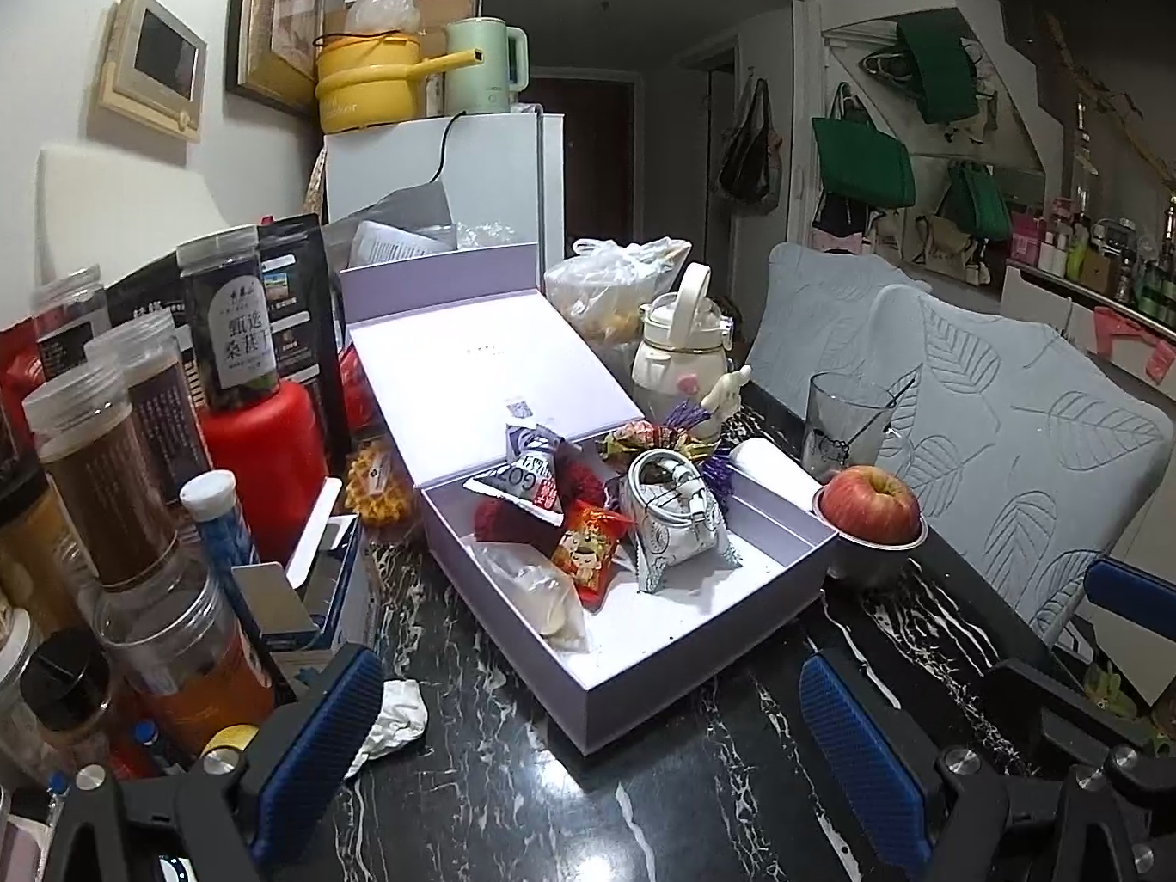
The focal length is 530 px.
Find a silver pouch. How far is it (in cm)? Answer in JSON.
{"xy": [676, 519], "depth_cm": 35.8}
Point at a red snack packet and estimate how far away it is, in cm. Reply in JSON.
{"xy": [590, 549], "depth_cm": 36.7}
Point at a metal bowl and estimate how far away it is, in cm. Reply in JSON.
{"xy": [872, 566], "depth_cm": 34.6}
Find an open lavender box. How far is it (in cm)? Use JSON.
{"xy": [676, 657], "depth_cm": 27.3}
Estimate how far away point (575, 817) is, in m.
0.234
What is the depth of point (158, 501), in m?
0.202
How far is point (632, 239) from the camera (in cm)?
370.8
